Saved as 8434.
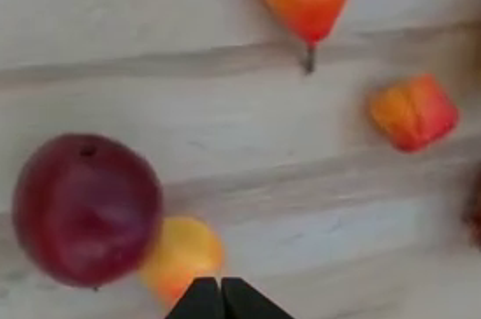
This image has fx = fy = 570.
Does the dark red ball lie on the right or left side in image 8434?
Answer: Left
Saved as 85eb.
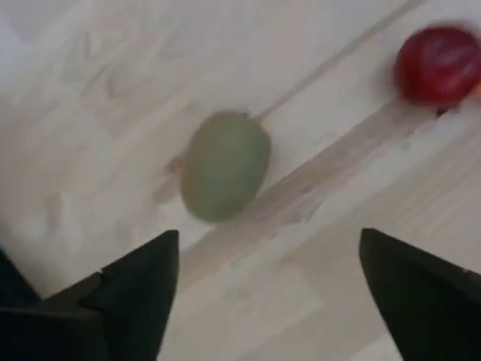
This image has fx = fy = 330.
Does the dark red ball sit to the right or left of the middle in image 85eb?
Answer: Right
